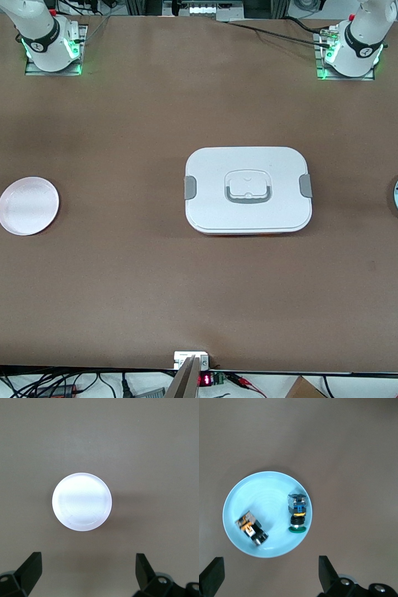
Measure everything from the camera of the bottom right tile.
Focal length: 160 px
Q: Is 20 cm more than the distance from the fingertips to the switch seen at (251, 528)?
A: Yep
